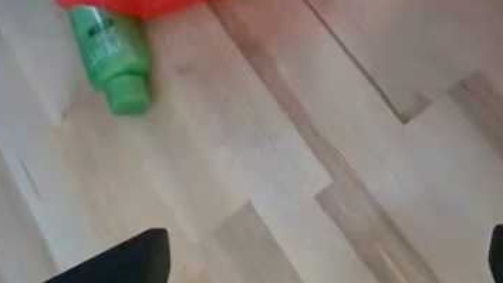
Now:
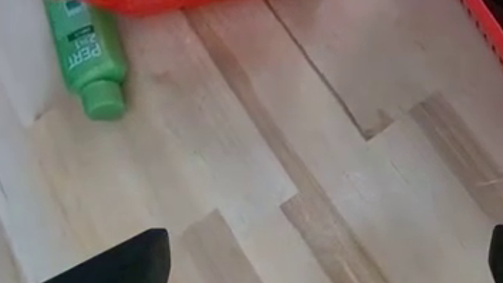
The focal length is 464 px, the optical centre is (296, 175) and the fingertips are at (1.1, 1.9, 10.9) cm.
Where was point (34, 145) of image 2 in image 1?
[63, 143]
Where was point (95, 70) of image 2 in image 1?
[117, 65]
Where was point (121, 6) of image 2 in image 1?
[134, 7]
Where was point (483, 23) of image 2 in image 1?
out of view
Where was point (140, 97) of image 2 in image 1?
[164, 89]
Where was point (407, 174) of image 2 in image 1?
[448, 158]
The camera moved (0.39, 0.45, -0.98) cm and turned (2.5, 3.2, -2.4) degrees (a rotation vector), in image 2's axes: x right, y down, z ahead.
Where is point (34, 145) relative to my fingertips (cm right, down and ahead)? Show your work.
Match in image 1: (63, 143)
Lens distortion: small
With the camera's turn undone = (63, 143) rotated by (-2.5, -3.2, 2.4) degrees = (31, 152)
Disparity in y = 152 - 145 = 7 px, too small to triangulate
Depth by eye ~ 29.7 cm
Right of the camera = (x - centre x) * depth / focal length = (34 - 296) * 29.7 / 464 = -16.8 cm
Down from the camera = (y - centre y) * depth / focal length = (145 - 175) * 29.7 / 464 = -1.9 cm
Offset = (right, down, depth) - fingertips = (-16.8, -1.9, 29.7) - (1.1, 1.9, 10.9) = (-17.9, -3.8, 18.8) cm
Would closing now pinch that exact spot? no
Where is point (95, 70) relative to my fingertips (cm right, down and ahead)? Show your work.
Match in image 1: (117, 65)
Lens distortion: small
With the camera's turn undone = (117, 65) rotated by (-2.5, -3.2, 2.4) degrees = (93, 76)
Disparity in y = 76 - 70 = 6 px, too small to triangulate
Depth by eye ~ 26.1 cm
Right of the camera = (x - centre x) * depth / focal length = (95 - 296) * 26.1 / 464 = -11.3 cm
Down from the camera = (y - centre y) * depth / focal length = (70 - 175) * 26.1 / 464 = -5.9 cm
Offset = (right, down, depth) - fingertips = (-11.3, -5.9, 26.1) - (1.1, 1.9, 10.9) = (-12.4, -7.8, 15.2) cm
Would closing now pinch that exact spot? no
